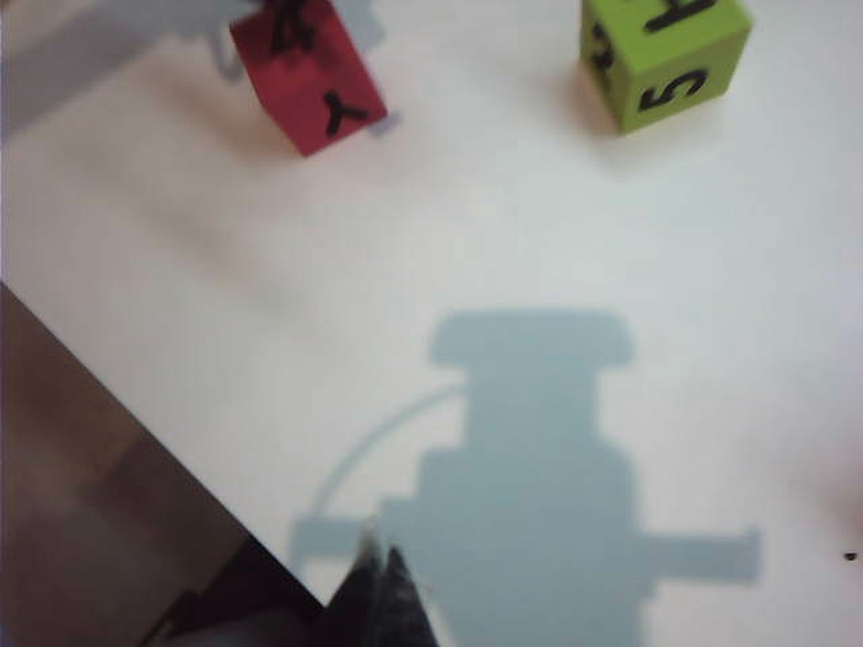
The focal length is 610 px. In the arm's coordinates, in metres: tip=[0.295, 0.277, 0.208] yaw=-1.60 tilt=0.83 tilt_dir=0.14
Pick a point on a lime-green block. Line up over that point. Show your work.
Lime-green block: at (661, 57)
Where the gripper would land: (495, 518)
Offset right in the picture ≈ 0.071 m
Offset up in the picture ≈ 0.178 m
Picture right, in the arm's axes = (cos(yaw), sin(yaw)) = (cos(-1.60), sin(-1.60)) = (-0.029, -1.000)
Picture up, in the arm's axes = (-sin(yaw), cos(yaw)) = (1.000, -0.029)
Move = offset right * picture right + offset up * picture up = 0.071 * (-0.029, -1.000) + 0.178 * (1.000, -0.029) = (0.176, -0.076) m
Target = tip + move = (0.295, 0.277) + (0.176, -0.076) = (0.471, 0.201) m
Length of the move = sqrt(0.176^2 + (-0.076)^2) = 0.192 m
Lined up to begin with (within 0.02 m)? 0.192 >= 0.02, so no
